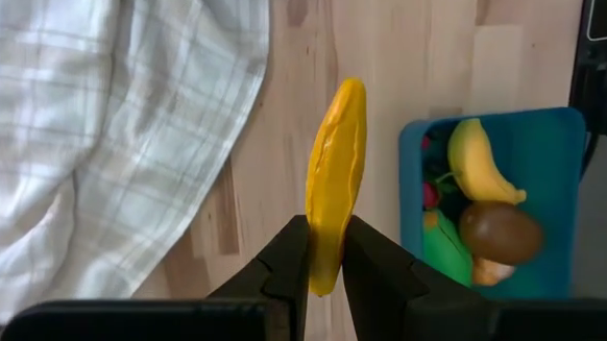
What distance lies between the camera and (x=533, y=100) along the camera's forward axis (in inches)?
12.37

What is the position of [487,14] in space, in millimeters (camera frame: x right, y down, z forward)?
(160, -136, 295)

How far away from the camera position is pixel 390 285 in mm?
65

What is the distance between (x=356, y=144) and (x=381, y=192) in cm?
24.2

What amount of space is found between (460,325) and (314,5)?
0.950ft

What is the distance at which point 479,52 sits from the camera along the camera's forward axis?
30.2cm

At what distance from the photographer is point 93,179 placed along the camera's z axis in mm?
294

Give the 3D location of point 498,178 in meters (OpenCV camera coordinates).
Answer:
(0.169, 0.007, 0.294)

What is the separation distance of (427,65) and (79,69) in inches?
11.47

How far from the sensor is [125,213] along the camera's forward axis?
30.8 cm

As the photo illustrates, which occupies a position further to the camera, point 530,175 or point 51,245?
point 530,175

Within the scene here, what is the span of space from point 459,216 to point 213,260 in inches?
9.25

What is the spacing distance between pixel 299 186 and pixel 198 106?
0.115 metres

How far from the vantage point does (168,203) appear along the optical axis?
0.310 meters

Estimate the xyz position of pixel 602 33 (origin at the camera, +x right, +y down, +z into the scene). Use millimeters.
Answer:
(246, -113, 280)

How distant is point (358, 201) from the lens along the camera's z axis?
0.325 m

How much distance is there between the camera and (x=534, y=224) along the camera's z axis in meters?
0.272

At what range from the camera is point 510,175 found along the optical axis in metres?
0.321

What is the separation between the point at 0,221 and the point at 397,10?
376 mm
